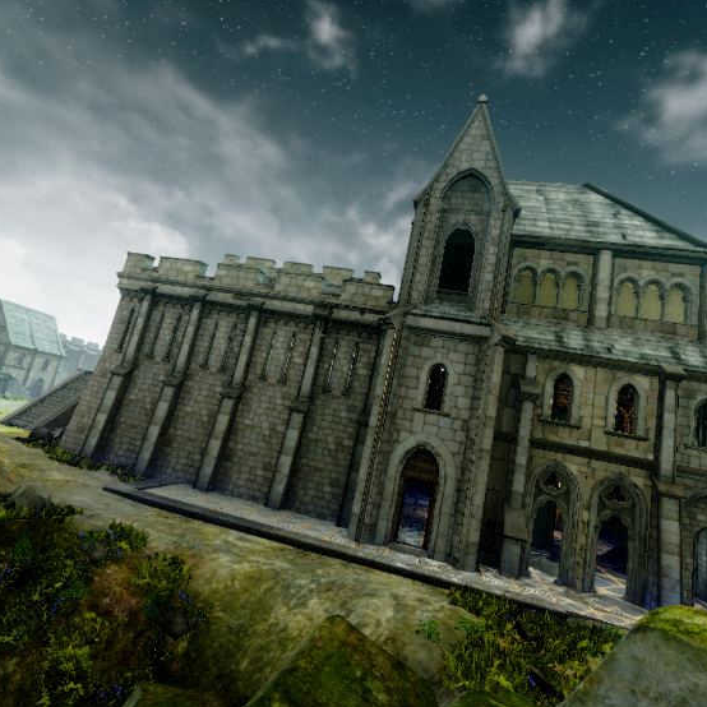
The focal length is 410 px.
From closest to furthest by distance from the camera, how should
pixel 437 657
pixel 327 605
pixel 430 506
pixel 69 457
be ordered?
pixel 437 657 < pixel 327 605 < pixel 430 506 < pixel 69 457

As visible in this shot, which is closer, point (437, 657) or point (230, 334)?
point (437, 657)

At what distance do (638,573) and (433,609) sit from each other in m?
9.24

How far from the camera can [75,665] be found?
837cm

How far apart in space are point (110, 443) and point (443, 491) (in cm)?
1608

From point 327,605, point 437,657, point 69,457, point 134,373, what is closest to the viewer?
point 437,657

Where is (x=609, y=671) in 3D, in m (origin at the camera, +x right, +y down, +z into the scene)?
(2.36, 2.92, 3.77)

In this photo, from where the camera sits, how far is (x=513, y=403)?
16.1 metres

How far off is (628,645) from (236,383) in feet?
58.9

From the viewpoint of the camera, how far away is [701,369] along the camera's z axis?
14.9 meters

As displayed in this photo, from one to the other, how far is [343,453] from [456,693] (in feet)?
36.3

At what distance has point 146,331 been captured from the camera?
2166 cm

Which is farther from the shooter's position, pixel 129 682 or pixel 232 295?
pixel 232 295

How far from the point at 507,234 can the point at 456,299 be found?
335 cm

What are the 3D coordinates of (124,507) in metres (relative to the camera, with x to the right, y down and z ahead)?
(-7.67, 5.14, 14.02)

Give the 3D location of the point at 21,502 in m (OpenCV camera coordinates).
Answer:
(-8.30, 3.70, 10.50)

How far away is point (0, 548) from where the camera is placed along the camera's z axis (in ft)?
32.4

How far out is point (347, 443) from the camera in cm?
1825

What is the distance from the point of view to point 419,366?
53.3 feet

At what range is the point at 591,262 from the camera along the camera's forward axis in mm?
18039

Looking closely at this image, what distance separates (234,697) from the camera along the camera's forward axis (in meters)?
8.12

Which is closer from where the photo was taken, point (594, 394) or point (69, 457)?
point (594, 394)

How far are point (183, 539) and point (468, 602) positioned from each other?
323 inches
